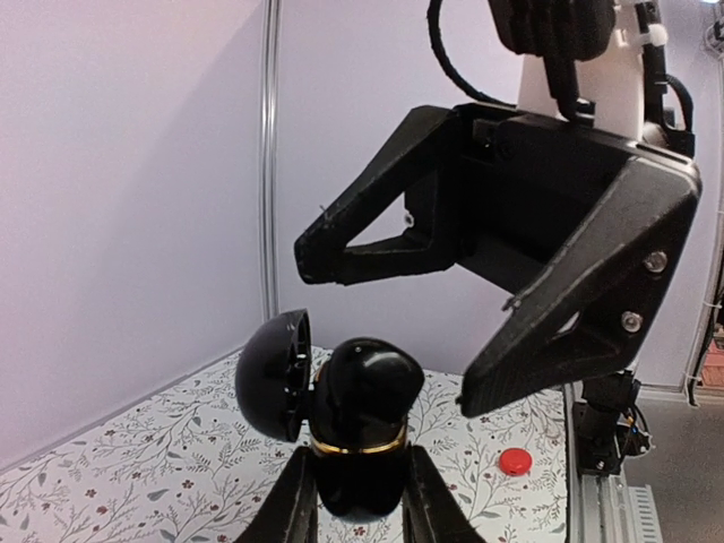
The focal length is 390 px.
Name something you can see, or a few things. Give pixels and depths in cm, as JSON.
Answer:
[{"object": "charging case", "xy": [360, 436], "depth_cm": 6.8}]

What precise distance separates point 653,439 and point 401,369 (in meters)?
0.692

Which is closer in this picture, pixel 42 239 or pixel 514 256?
pixel 514 256

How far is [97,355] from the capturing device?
1.804 ft

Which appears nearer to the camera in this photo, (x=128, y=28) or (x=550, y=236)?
(x=550, y=236)

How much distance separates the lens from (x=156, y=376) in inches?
26.48

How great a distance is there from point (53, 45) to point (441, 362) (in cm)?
95.5

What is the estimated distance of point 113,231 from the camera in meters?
0.569

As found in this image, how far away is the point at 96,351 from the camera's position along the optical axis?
21.55 inches

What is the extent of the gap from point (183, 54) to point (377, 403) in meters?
0.798

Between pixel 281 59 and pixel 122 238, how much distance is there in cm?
58.3

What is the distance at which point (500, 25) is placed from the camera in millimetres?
97

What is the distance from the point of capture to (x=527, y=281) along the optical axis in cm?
13.3

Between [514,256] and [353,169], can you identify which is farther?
[353,169]

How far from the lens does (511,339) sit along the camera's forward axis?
0.233 ft

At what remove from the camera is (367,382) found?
68 millimetres

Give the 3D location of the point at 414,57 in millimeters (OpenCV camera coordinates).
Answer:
(119, -443, 730)

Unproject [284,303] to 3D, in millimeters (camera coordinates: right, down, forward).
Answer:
(-193, 97, 992)
